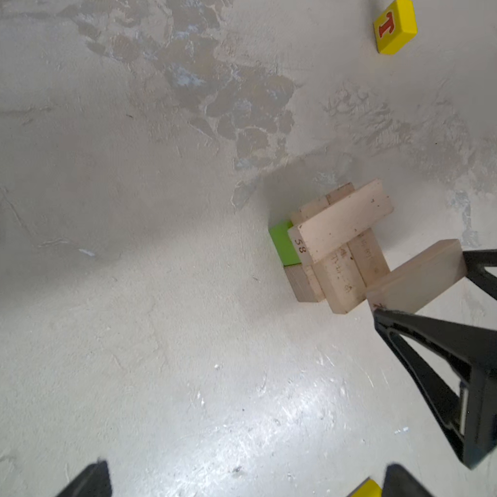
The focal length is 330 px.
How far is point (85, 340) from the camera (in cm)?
20.8
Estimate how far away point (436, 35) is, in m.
0.346
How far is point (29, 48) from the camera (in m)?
0.211
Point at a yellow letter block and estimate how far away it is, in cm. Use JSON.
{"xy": [393, 26], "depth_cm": 29.5}
